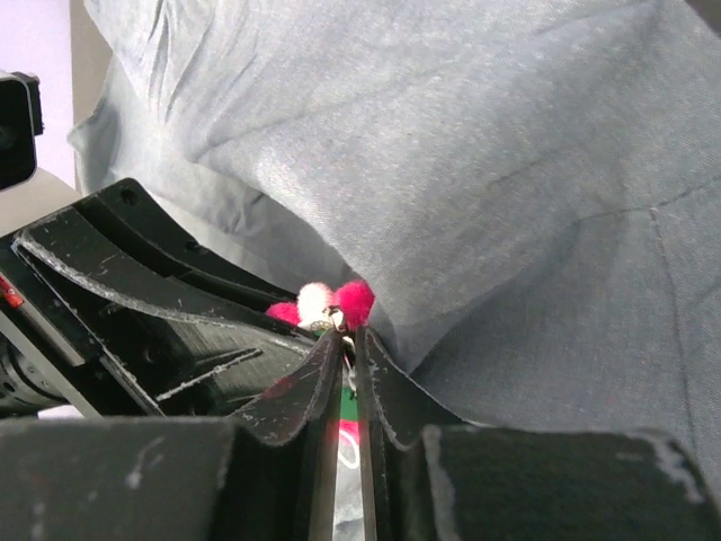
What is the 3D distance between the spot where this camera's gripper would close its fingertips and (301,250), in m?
0.075

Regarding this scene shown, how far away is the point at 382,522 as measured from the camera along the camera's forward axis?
0.069 metres

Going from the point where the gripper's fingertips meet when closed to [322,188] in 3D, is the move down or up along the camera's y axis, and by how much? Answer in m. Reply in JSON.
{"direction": "up", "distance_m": 0.045}

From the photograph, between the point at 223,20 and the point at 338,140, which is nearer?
the point at 338,140

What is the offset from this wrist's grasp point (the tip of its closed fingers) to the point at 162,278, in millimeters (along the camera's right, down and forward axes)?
(-70, -18, 14)

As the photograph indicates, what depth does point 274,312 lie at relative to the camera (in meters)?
0.168

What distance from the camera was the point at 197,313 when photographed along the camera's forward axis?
6.18 inches

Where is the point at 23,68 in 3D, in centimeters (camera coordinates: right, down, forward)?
(-45.6, -27.8, 59.0)

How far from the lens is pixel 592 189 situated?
0.114 m

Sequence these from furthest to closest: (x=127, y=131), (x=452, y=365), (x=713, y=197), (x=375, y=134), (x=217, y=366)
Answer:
(x=127, y=131) > (x=217, y=366) > (x=452, y=365) > (x=375, y=134) > (x=713, y=197)

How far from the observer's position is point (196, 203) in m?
0.297

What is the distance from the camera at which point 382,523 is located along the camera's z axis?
0.069m

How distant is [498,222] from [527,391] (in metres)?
0.052

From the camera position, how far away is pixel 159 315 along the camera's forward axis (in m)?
0.155

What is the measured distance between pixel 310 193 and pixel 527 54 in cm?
6.7

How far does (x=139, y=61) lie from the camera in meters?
0.329

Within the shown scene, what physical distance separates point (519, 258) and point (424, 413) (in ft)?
0.194

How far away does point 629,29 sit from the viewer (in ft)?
0.337

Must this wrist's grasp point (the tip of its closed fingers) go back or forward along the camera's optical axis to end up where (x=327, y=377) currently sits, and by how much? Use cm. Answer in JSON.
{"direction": "back", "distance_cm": 4.7}

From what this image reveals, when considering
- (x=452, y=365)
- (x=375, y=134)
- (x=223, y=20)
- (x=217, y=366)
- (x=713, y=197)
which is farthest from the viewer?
(x=223, y=20)

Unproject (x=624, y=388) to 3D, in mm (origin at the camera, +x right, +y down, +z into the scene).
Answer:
(67, 29, 111)

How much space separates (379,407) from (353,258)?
4.4 cm

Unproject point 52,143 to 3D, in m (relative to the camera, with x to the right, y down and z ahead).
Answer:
(-0.441, -0.187, 0.624)

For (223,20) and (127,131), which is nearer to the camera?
(223,20)

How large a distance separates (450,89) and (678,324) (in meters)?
0.080

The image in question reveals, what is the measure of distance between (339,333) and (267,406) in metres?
0.056
